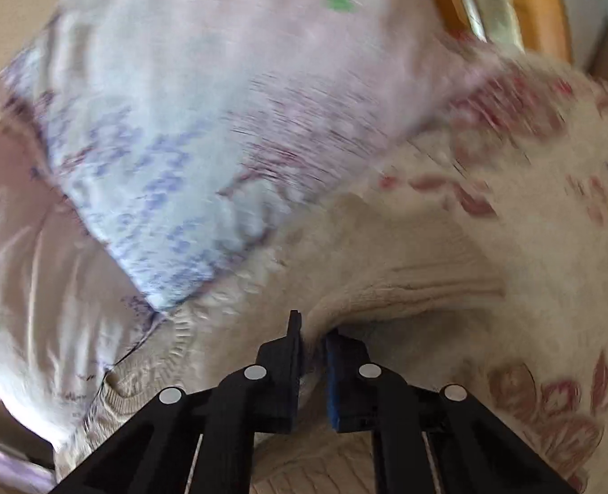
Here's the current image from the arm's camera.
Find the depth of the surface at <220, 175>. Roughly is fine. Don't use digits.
Nineteen centimetres

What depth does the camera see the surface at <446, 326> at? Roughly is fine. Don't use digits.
Eleven centimetres

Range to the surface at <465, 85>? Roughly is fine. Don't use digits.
Nineteen centimetres

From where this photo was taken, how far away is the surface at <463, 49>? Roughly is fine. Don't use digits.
Nineteen centimetres

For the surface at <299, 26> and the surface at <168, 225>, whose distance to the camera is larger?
The surface at <168, 225>

